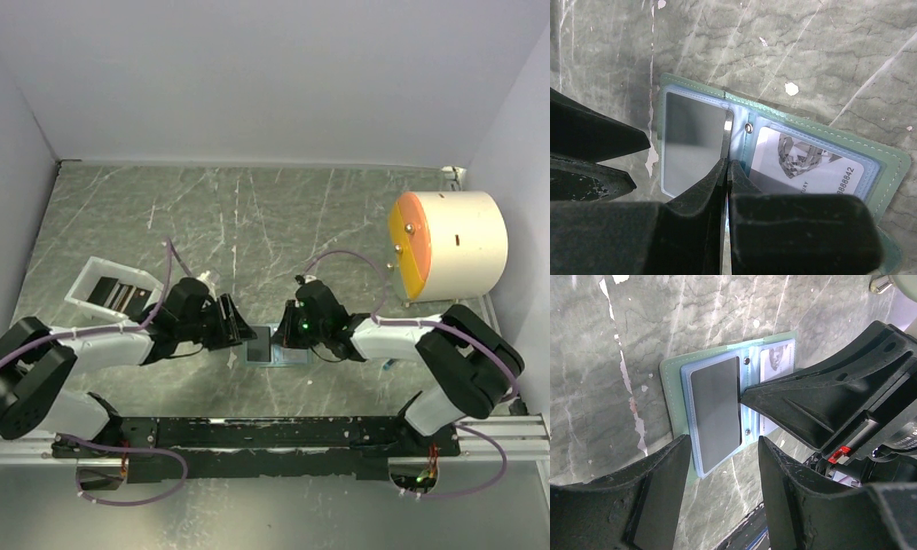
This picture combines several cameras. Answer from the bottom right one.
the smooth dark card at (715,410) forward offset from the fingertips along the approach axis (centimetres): 3.5
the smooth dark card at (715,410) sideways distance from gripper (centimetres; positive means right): -1.5
